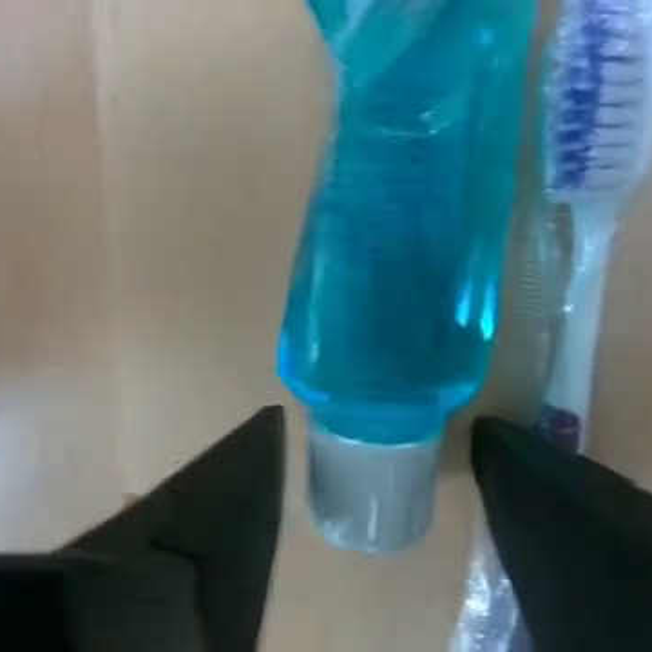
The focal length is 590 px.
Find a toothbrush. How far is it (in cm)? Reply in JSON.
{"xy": [604, 82], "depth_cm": 7.6}
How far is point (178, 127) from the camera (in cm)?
9.7
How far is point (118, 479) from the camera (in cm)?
11.8
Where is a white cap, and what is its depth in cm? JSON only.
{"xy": [370, 479], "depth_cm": 8.5}
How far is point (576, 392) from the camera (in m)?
0.09
